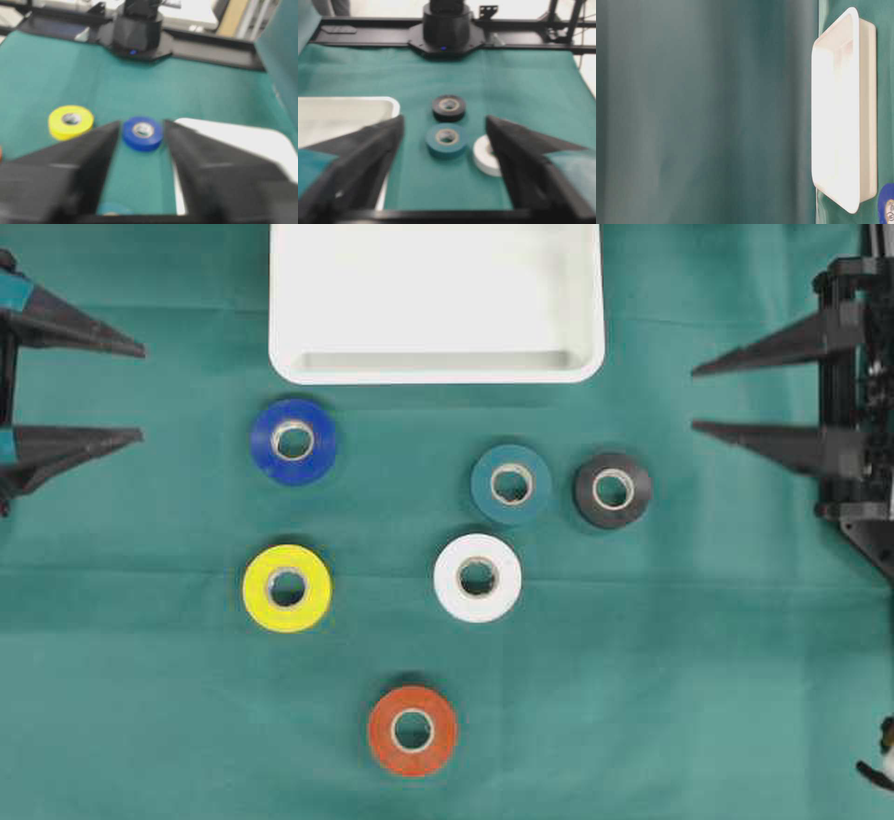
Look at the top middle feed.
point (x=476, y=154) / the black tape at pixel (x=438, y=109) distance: 13.2cm
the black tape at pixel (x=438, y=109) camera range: 57.1cm
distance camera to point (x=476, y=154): 48.2cm
